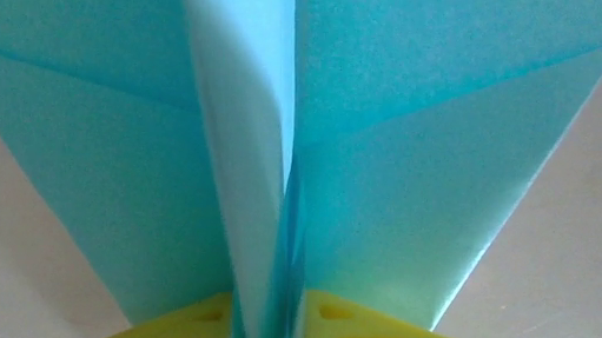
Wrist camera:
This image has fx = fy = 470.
Q: State the gripper-frame displacement from the fingertips to the creased paper plane at <404, 35>. Reply in plain English.
A: Estimate: 1.0 in to the right, 2.1 in up and 0.7 in forward.
